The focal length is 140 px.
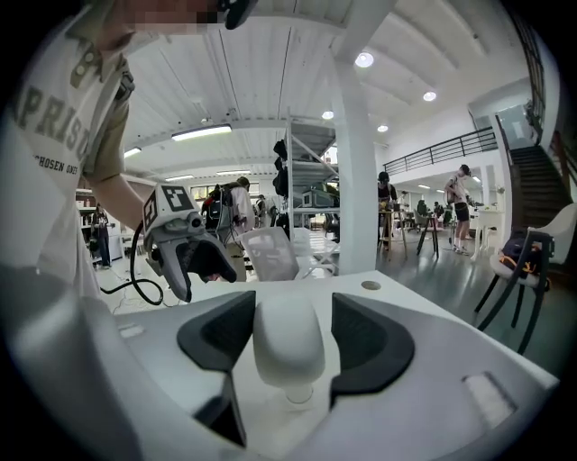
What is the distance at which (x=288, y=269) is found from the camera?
909 millimetres

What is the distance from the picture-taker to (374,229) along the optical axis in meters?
0.990

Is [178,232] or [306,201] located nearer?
[178,232]

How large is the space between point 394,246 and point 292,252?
257.2 cm

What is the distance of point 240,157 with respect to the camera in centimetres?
385.9

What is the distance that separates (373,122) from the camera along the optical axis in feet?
14.704

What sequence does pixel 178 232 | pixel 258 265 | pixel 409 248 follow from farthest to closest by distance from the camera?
1. pixel 409 248
2. pixel 258 265
3. pixel 178 232

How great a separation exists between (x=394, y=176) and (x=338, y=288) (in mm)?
7154

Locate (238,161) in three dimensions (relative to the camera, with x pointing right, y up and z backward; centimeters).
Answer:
(-171.8, 205.6, -393.8)

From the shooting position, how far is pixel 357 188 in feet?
3.101

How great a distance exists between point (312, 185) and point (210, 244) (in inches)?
43.14

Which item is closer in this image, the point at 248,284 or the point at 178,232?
the point at 178,232

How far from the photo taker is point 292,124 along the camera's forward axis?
1126 mm

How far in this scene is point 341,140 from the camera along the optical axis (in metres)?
1.008

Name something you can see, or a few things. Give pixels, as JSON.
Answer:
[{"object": "fan", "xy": [288, 346]}]

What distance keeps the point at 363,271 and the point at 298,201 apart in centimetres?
107.8

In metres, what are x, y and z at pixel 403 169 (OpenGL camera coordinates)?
(4.899, 2.480, -4.752)

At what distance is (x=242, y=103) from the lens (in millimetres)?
1715
